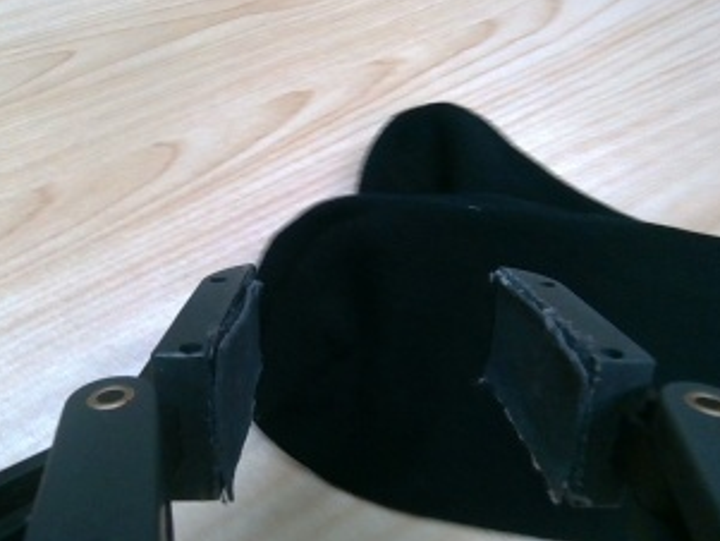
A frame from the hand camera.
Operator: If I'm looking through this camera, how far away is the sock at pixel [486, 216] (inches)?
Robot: Looks like 5.9 inches.
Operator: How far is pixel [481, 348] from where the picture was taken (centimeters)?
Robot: I'd estimate 12.7 centimeters.
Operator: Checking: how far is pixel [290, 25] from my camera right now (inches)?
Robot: It's roughly 7.9 inches from the lens.
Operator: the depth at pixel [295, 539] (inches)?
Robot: It's 4.5 inches away.
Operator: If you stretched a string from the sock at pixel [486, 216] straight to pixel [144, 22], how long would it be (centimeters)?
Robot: Close to 15.3 centimeters.
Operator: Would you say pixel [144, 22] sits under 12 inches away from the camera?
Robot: Yep.
